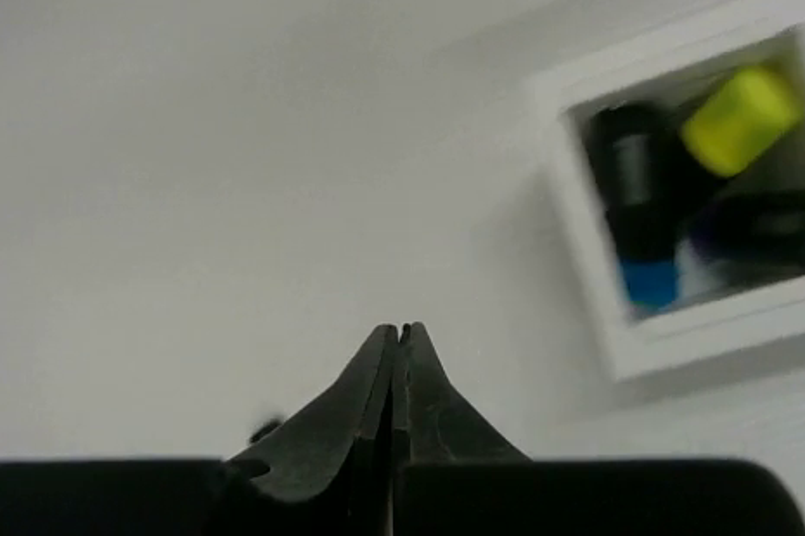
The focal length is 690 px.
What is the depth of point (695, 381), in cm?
33.0
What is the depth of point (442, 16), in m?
0.376
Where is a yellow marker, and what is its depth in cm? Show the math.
Position in the image: (755, 108)
Edges: (714, 93), (768, 147)
Size in pixels = sqrt((768 - 714)**2 + (147 - 93)**2) = 76 px
Real size ~ 2.6 cm
Depth = focal length * real size / size in pixels = 690 * 2.6 / 76 = 23.6 cm
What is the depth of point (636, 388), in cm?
33.8
